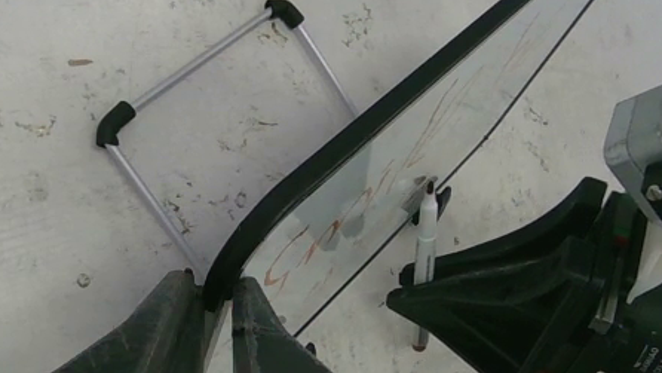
How far ahead of the fingertips is the white marker @ [426, 237], measured along the gripper's pointing direction? In millimeters, please. A rough figure will do.

135 mm

The white marker @ [426, 237], left of the hand or right of it?

right

